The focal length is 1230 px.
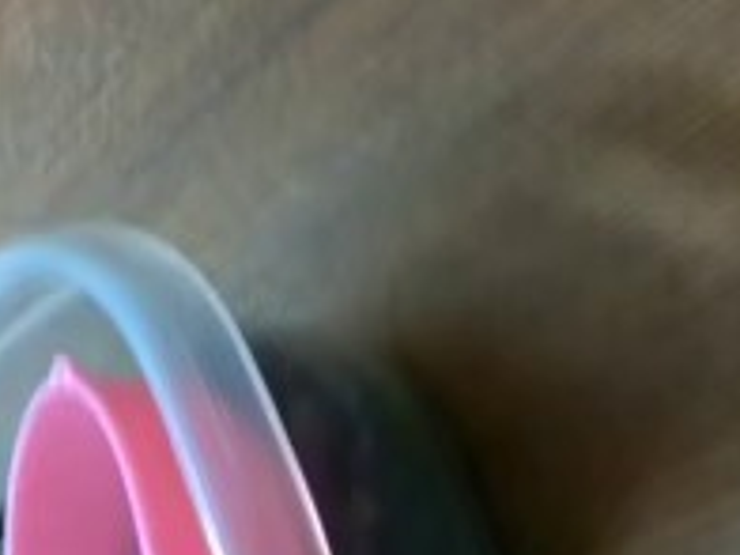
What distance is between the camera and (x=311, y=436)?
19.8 cm

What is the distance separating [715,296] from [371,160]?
0.078 m

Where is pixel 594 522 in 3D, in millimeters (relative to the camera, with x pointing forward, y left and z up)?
(202, -38, -41)

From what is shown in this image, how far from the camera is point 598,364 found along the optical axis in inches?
7.98

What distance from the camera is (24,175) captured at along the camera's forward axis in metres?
0.323

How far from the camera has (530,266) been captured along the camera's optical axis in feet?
0.700

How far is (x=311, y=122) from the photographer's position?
0.823 ft

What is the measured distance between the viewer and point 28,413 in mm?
206

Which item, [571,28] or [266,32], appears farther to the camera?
[266,32]

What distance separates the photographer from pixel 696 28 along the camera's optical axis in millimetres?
194

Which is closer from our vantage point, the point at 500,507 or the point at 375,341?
the point at 500,507

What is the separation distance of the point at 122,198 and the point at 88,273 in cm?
12.1

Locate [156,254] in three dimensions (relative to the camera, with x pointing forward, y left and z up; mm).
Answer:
(175, 30, 3)

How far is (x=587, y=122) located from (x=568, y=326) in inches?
1.35

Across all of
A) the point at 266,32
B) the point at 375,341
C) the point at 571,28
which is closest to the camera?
the point at 571,28

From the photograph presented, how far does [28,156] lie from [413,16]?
131 mm

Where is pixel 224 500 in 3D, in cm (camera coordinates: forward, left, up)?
(15.4, 1.8, -2.8)

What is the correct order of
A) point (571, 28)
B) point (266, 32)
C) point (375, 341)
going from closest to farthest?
point (571, 28)
point (375, 341)
point (266, 32)

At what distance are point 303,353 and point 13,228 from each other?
4.56 inches

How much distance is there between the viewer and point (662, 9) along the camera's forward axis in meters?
0.198

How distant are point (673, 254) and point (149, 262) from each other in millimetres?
82

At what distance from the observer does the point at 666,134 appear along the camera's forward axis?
0.196m
